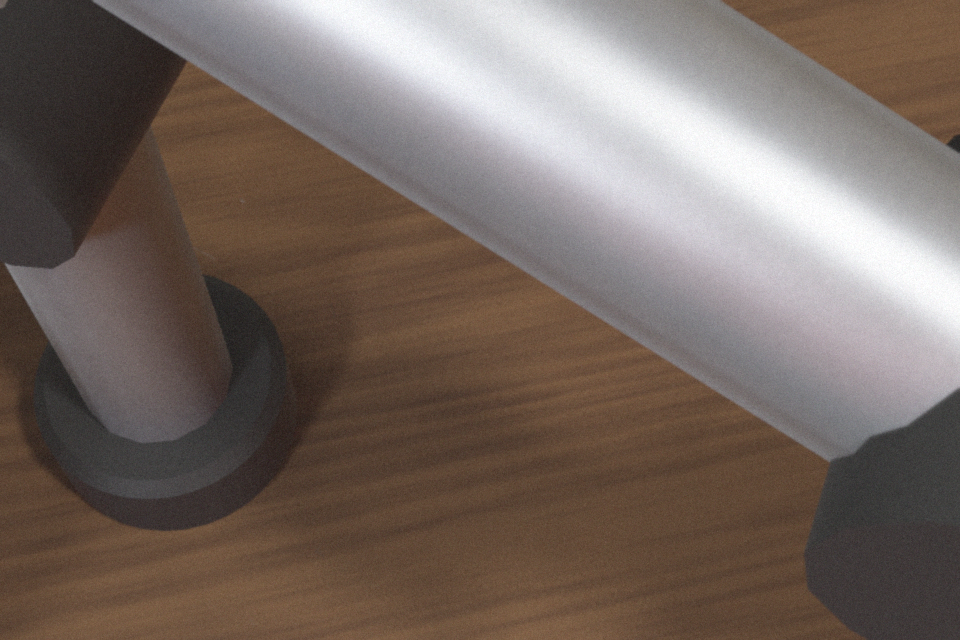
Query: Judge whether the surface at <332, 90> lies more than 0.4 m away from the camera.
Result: No.
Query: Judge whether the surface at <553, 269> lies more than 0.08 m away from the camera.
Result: Yes.
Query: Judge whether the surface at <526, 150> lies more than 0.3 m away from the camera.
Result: No.
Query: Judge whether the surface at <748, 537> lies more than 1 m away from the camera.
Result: No.
